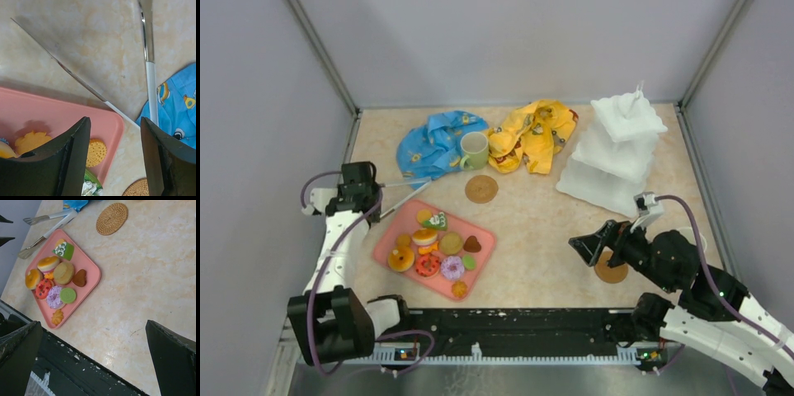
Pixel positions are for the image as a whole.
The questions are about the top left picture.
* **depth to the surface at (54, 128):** 25.4 cm
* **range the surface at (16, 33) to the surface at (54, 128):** 12.9 cm
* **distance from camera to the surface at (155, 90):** 31.2 cm
